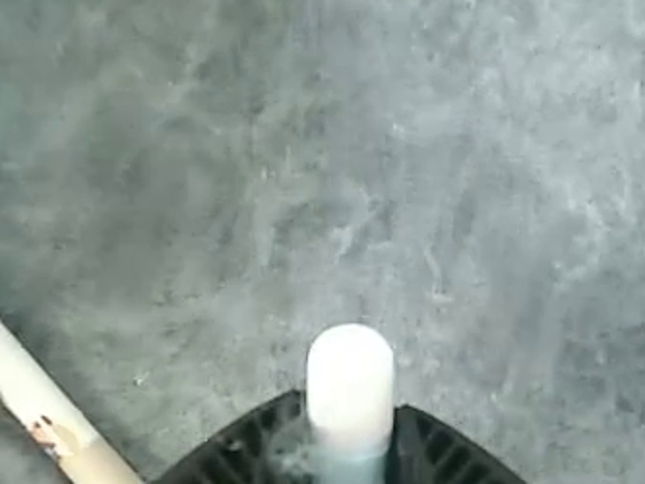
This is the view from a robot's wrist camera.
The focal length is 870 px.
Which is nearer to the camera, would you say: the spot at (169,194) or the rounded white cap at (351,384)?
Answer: the rounded white cap at (351,384)
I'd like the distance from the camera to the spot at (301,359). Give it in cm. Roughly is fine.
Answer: 21 cm
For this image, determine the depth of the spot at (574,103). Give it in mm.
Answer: 207 mm
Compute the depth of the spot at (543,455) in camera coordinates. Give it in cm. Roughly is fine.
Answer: 20 cm
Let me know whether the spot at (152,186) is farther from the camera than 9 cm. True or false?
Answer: true
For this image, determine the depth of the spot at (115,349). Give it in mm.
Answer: 206 mm
